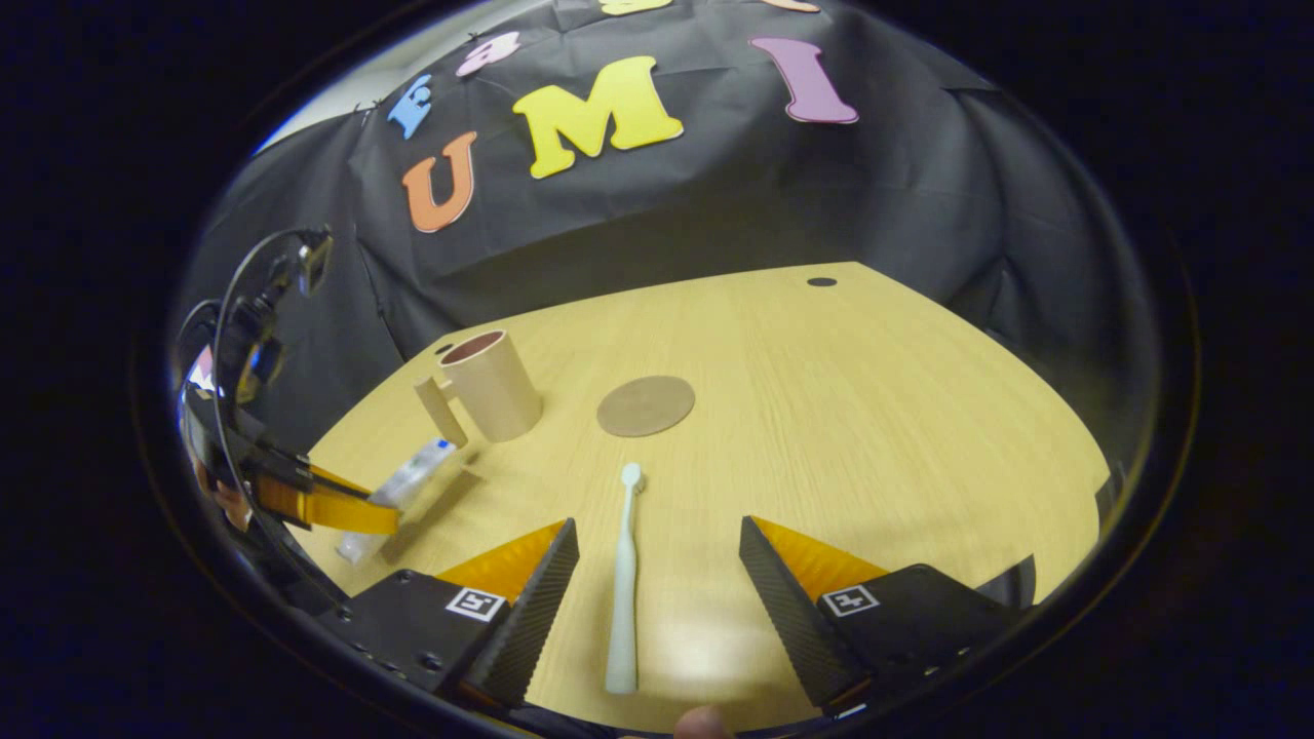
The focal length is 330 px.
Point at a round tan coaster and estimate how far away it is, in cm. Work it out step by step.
Location: (645, 406)
Edges: (598, 422), (692, 390)
Span in the image = sqrt((692 - 598)**2 + (422 - 390)**2) = 99 px
Physical span ~ 8.9 cm
Distance from the camera = focal length * physical span / span in the image = 330 * 8.9 / 99 = 29.7 cm
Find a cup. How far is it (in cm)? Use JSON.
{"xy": [480, 365], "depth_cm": 24.9}
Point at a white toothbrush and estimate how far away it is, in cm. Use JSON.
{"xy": [622, 612], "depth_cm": 12.4}
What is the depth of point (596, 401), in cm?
31.7
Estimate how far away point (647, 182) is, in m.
0.534
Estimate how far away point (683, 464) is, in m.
0.221
